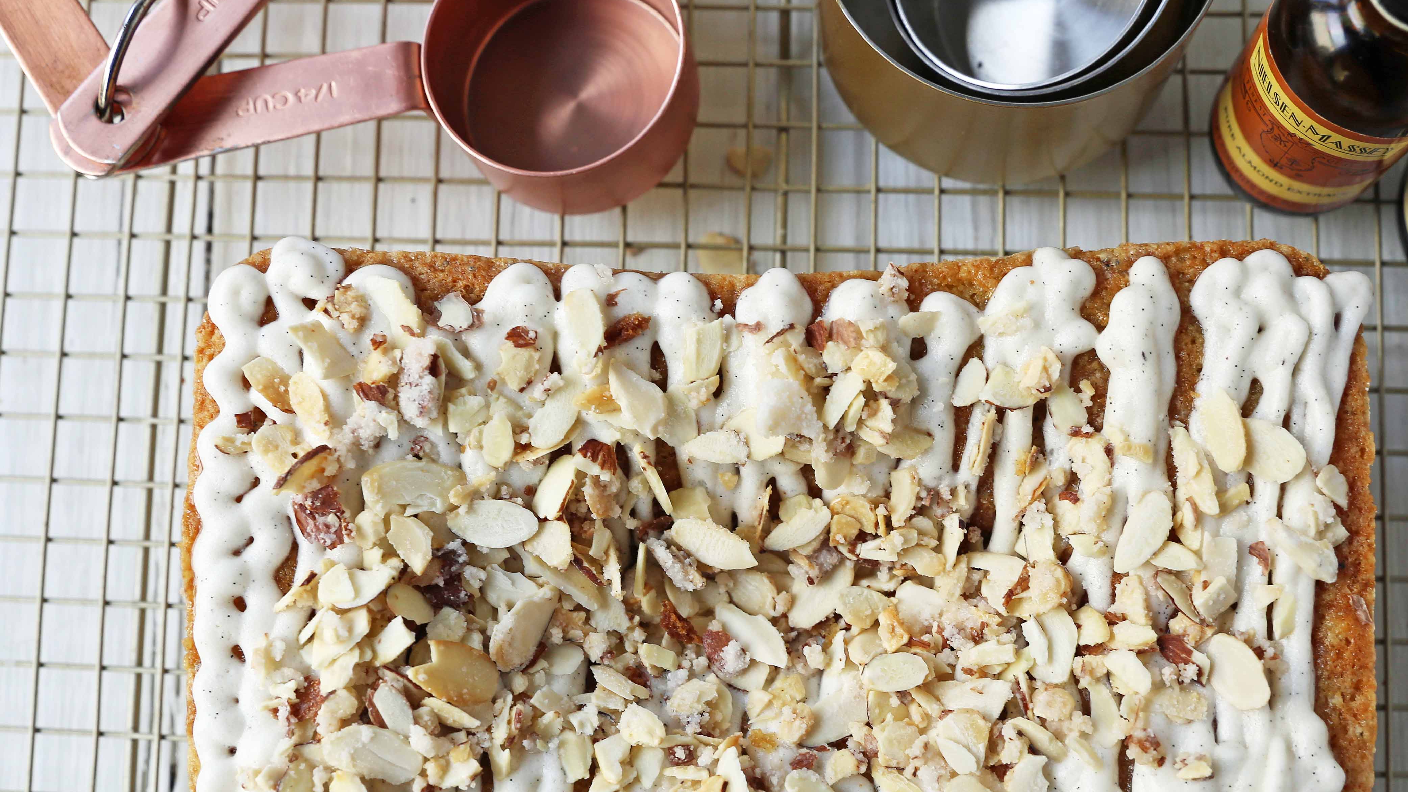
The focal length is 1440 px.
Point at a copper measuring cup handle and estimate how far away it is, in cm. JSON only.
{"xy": [277, 105], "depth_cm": 30.3}
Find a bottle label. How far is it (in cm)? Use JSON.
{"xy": [1292, 140], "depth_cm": 28.9}
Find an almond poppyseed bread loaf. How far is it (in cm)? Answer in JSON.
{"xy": [782, 589], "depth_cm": 27.6}
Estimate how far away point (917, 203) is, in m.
0.339
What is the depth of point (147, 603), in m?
0.326
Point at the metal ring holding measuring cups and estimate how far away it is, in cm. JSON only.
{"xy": [131, 29], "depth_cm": 28.7}
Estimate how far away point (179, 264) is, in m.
0.342
